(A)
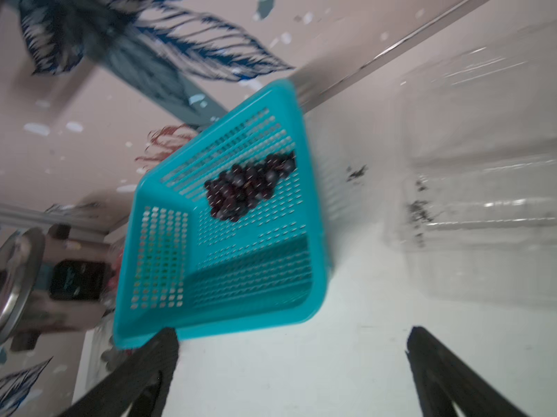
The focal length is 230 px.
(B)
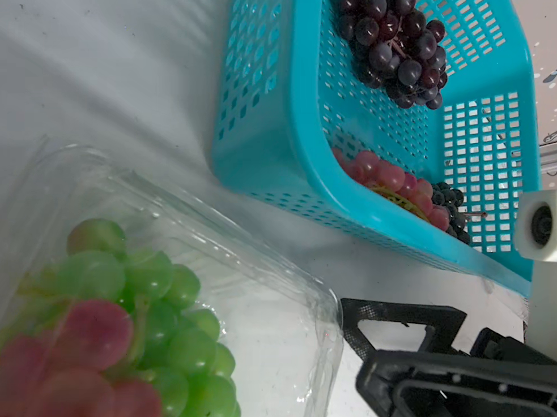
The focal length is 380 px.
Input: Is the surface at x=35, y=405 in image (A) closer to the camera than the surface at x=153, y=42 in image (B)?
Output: nope
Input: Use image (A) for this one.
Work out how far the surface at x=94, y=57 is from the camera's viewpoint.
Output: 35.0 cm
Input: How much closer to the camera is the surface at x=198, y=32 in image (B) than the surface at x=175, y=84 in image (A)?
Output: 16.4 cm
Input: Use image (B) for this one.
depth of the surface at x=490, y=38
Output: 37.7 cm
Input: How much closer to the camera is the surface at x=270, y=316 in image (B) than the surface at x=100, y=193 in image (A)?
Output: 39.6 cm
